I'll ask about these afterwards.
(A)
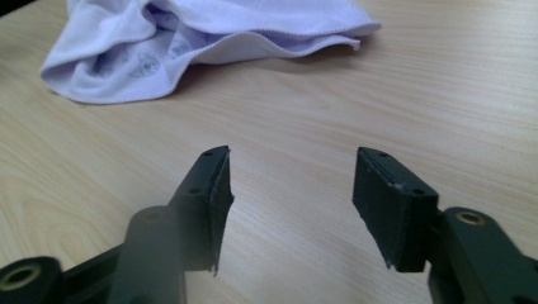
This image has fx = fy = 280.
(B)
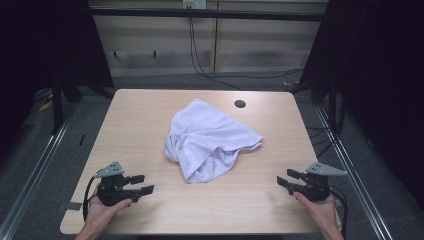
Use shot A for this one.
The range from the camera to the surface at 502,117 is 6.8 in.
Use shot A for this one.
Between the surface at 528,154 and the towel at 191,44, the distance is 10.4 in.
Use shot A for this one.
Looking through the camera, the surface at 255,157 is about 7.4 in away.
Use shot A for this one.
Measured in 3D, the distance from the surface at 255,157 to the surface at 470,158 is 5.1 in.
